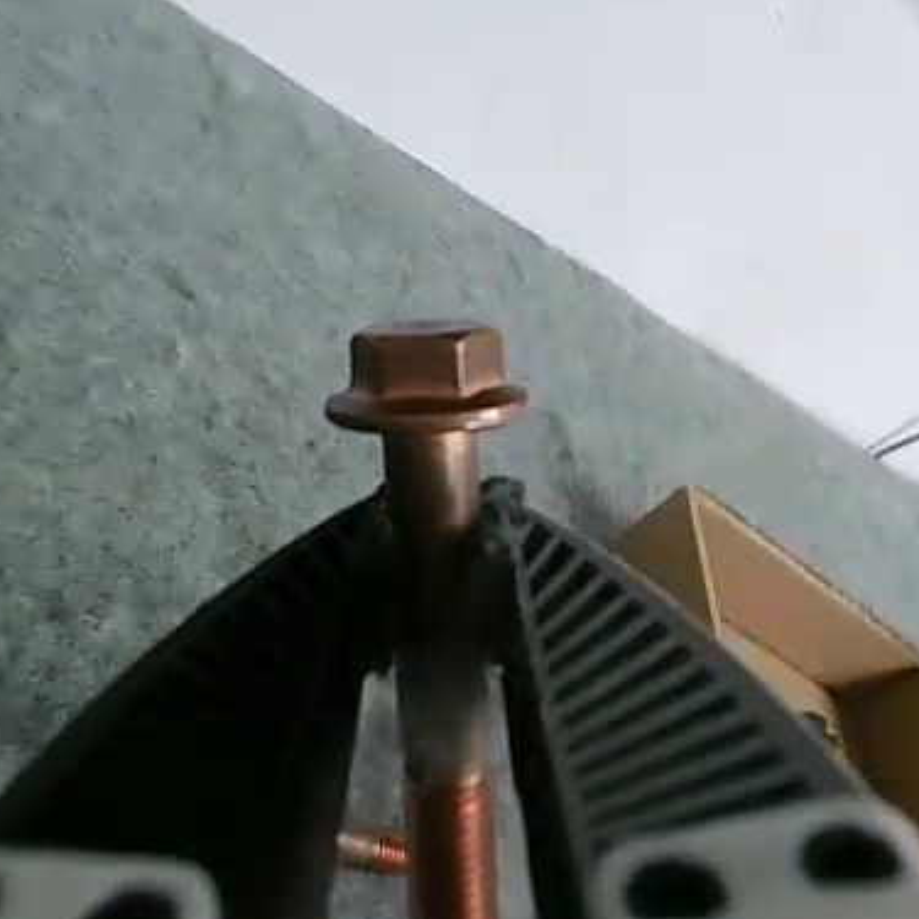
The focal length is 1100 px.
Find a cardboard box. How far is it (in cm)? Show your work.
Pixel: (822, 650)
Opposite edges: (829, 731), (909, 645)
Size in the image = sqrt((909 - 829)^2 + (731 - 645)^2) = 117 px
True size ≈ 4.6 cm
Distance = focal length * true size / size in the image = 1100 * 4.6 / 117 = 43.2 cm
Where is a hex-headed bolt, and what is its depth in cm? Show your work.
Pixel: (425, 378)
Opposite edges: (423, 322), (427, 429)
Size in the image = sqrt((427 - 423)^2 + (429 - 322)^2) = 107 px
True size ≈ 1.1 cm
Distance = focal length * true size / size in the image = 1100 * 1.1 / 107 = 11.3 cm
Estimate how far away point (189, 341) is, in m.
0.306
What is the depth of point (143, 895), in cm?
7.5
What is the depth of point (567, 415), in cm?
44.5
